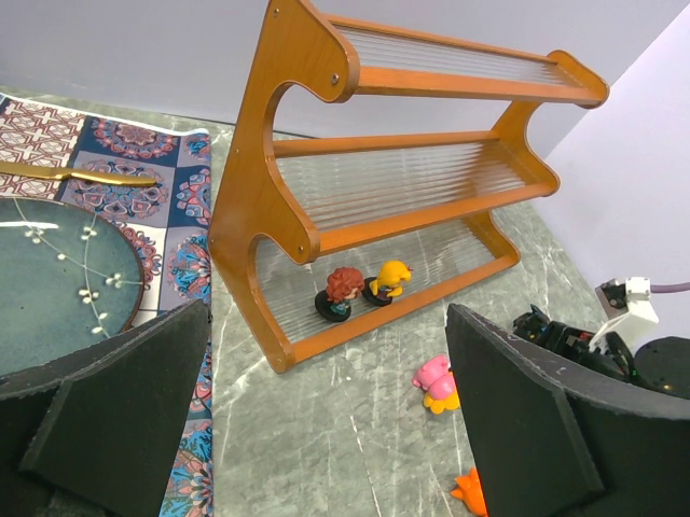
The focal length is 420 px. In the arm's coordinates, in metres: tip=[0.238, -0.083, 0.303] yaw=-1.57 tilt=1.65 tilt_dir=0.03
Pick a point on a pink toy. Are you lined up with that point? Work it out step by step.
Pink toy: at (435, 368)
Where the gripper would land if lowered straight down: (196, 509)
Gap right in the image ≈ 0.227 m
Gap up in the image ≈ 0.163 m
Image right, in the arm's axes = (cos(yaw), sin(yaw)) = (cos(-1.57), sin(-1.57)) = (0.001, -1.000)
Image up, in the arm's axes = (-sin(yaw), cos(yaw)) = (1.000, 0.001)
Move = gap right * image right + gap up * image up = 0.227 * (0.001, -1.000) + 0.163 * (1.000, 0.001) = (0.163, -0.227) m
New position = tip + move = (0.238, -0.083) + (0.163, -0.227) = (0.401, -0.310) m
Distance to move = sqrt(0.163^2 + (-0.227)^2) = 0.279 m
Lined up (within 0.02 m)? 0.279 >= 0.02, so no
